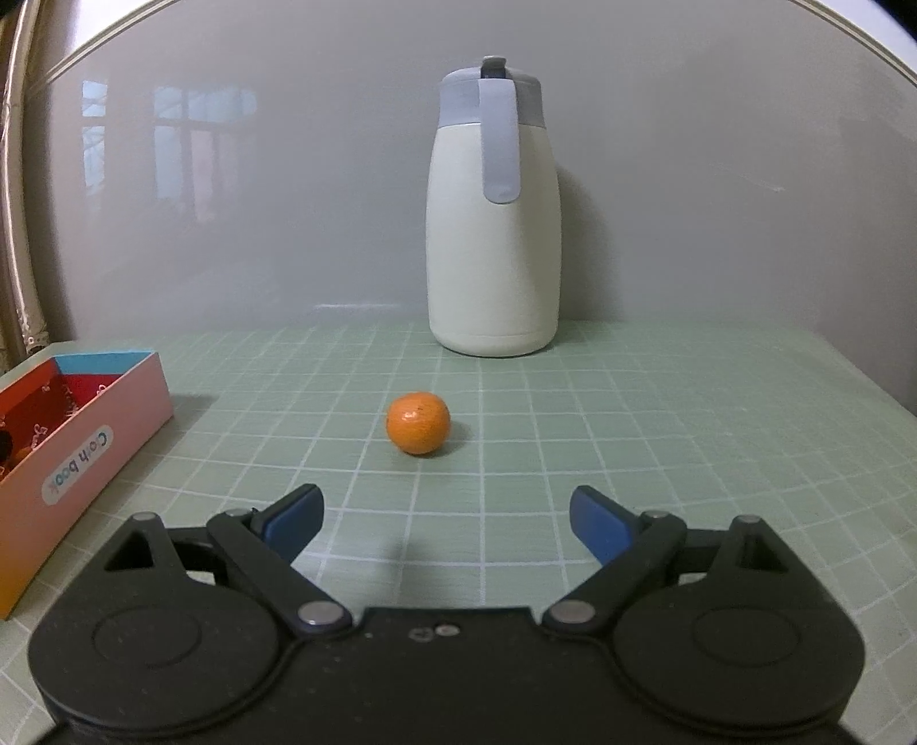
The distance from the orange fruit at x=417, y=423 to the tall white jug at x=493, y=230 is 17.9 cm.
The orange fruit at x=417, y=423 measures 3.8 cm across.
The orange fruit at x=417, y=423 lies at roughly 23.9 cm from the camera.
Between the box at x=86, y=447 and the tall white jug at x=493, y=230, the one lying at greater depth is the tall white jug.
